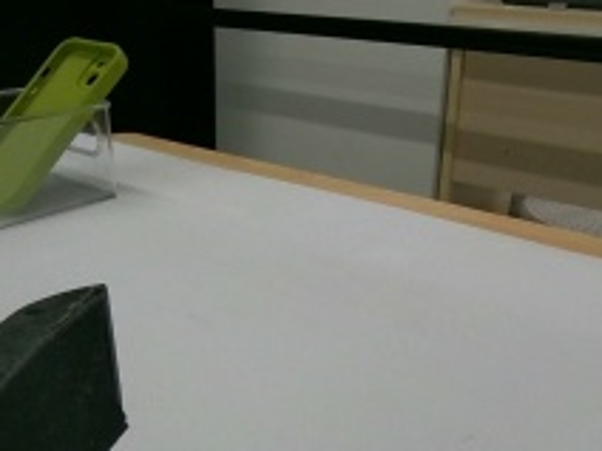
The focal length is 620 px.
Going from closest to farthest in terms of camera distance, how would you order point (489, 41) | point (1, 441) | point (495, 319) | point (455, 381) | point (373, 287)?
point (1, 441) → point (455, 381) → point (495, 319) → point (373, 287) → point (489, 41)

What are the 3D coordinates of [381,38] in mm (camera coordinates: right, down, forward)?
(162, -365, 1227)

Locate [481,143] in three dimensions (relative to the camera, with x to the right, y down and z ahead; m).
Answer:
(0.446, -0.201, 1.504)

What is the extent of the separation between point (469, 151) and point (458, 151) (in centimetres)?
3.0

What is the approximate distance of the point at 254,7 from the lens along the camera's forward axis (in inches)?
68.03

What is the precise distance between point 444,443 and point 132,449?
0.12 meters

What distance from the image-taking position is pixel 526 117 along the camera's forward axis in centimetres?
141.6

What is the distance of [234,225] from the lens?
0.45m

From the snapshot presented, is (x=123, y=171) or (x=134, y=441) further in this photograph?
(x=123, y=171)

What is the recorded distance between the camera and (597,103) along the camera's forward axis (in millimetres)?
1311

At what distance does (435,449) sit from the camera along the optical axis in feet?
0.75

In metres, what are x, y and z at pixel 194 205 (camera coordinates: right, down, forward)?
(-0.081, -0.015, 0.490)

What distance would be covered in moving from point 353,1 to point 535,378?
1.42 m

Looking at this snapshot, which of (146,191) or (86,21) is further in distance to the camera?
(86,21)

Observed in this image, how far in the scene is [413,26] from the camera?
3.892ft

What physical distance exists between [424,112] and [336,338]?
1.31 meters

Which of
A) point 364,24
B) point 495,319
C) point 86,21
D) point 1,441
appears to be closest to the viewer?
point 1,441

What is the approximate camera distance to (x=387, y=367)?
28.0 centimetres

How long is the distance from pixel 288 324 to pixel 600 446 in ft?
0.52

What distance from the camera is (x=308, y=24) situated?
132.3 cm

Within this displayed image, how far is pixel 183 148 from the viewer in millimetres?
722

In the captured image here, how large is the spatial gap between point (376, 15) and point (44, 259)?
129.8cm

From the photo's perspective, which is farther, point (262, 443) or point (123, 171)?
point (123, 171)
